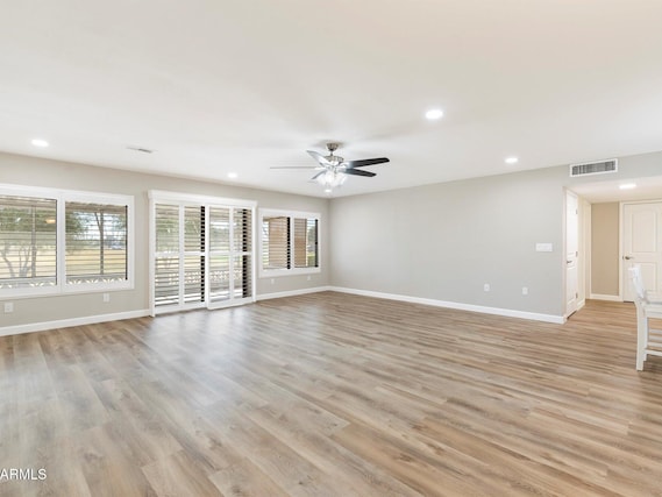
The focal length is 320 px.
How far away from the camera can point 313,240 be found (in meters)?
8.65

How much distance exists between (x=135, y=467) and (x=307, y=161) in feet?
13.4

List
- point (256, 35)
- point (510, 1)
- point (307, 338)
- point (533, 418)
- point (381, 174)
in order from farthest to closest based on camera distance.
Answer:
point (381, 174) → point (307, 338) → point (533, 418) → point (256, 35) → point (510, 1)

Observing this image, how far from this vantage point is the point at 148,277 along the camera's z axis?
5831mm

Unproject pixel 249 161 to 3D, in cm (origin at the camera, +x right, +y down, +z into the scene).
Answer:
(-125, -134, 492)

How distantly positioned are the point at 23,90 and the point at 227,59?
1.90 metres

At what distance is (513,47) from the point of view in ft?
6.76

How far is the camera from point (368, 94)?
2.76 m

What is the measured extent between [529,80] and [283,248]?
624cm

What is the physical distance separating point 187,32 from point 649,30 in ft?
9.11

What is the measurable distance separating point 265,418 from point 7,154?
5.39 metres

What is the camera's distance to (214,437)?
7.15 ft

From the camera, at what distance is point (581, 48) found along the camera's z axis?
6.77 ft

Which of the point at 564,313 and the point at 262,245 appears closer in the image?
the point at 564,313

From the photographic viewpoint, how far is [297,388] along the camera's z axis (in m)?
2.90

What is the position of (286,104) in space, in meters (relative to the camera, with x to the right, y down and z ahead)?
(-0.40, -1.33, 2.94)

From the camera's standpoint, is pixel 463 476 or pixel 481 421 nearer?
pixel 463 476

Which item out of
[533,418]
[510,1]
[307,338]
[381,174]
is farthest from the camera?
[381,174]

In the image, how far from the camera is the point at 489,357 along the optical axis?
362 centimetres

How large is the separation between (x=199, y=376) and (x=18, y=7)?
117 inches

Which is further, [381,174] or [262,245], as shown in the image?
[262,245]

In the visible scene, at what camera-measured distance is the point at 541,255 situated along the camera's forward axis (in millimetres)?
5312

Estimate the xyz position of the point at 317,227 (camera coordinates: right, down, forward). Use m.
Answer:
(-0.37, -0.57, 8.69)
